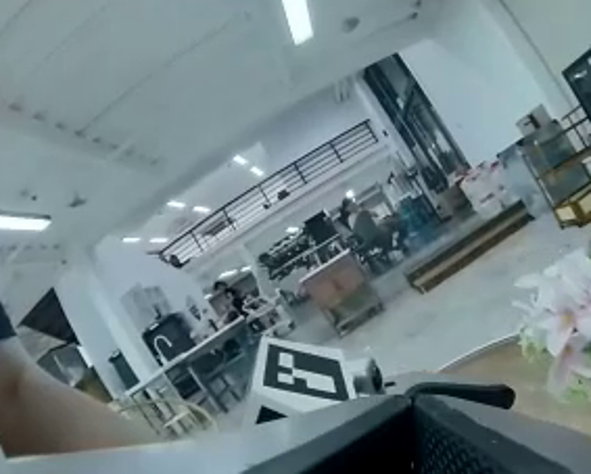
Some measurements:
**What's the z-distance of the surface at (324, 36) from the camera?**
333.9 cm

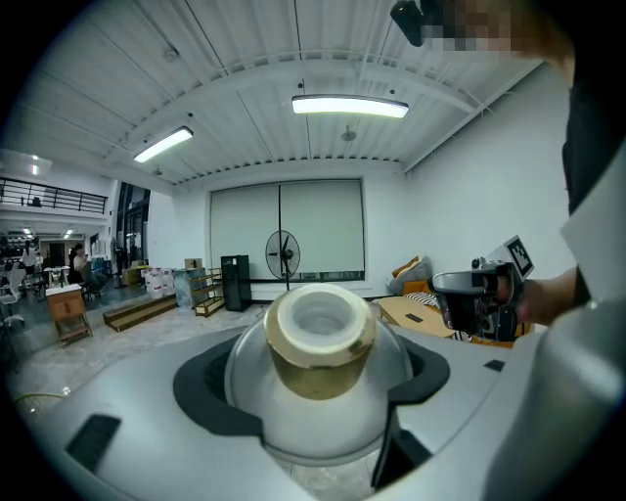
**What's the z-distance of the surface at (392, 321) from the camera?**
130.9 cm

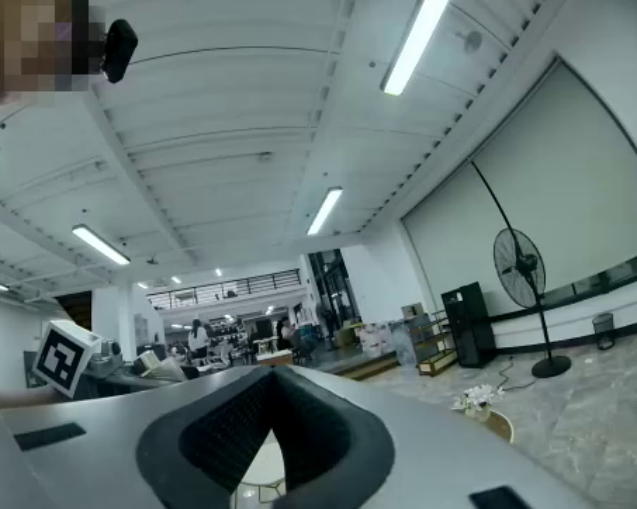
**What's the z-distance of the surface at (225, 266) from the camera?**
389.4 cm

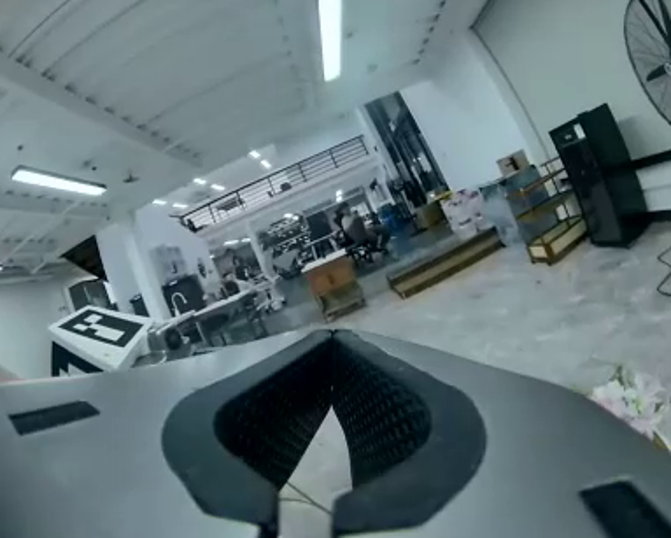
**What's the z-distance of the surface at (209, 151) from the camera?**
348.9 cm

